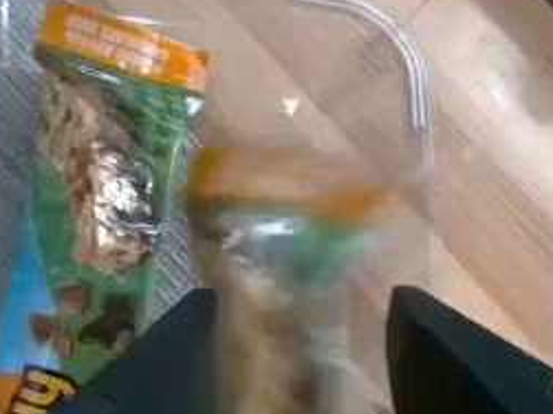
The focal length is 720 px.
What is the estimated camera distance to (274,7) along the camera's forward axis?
208 millimetres

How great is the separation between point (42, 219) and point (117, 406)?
0.092m

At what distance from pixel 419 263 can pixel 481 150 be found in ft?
0.141

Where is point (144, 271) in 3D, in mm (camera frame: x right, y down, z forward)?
(-29, 14, 155)

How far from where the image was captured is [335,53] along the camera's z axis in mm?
211

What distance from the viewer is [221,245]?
0.169 m

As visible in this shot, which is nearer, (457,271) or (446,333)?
(446,333)

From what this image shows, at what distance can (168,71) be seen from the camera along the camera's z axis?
0.589 ft

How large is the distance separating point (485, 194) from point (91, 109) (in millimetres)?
119

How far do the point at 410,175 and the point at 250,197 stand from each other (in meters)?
0.058

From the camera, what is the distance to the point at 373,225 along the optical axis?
19.7 cm

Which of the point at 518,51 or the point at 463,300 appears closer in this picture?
the point at 463,300

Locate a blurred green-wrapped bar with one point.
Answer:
(276, 324)

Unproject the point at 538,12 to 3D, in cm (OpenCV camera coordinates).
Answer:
(8.7, -6.5, 24.2)

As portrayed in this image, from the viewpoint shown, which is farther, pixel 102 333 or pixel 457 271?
pixel 457 271

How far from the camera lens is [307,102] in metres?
0.203

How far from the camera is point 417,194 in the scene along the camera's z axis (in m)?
0.207

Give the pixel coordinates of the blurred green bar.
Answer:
[287,271]

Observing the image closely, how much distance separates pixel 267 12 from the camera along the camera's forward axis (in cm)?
20.7
